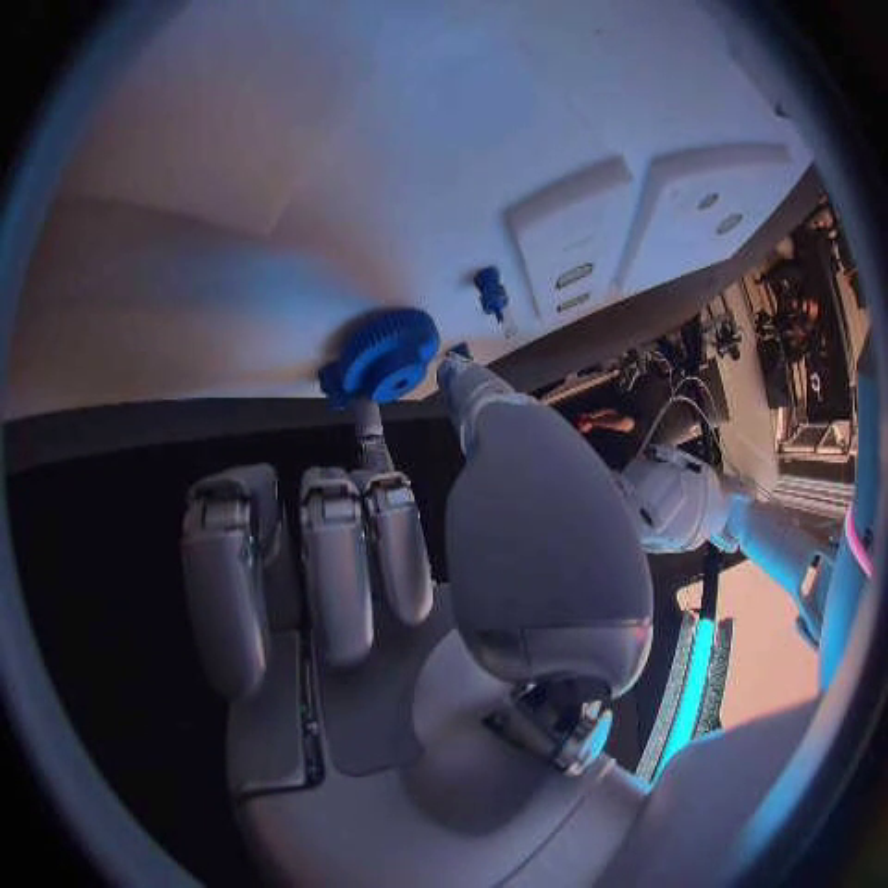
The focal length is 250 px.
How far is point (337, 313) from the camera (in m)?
0.10
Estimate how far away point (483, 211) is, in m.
0.07
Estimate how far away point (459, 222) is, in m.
0.08
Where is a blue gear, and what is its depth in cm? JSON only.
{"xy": [387, 356], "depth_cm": 12.2}
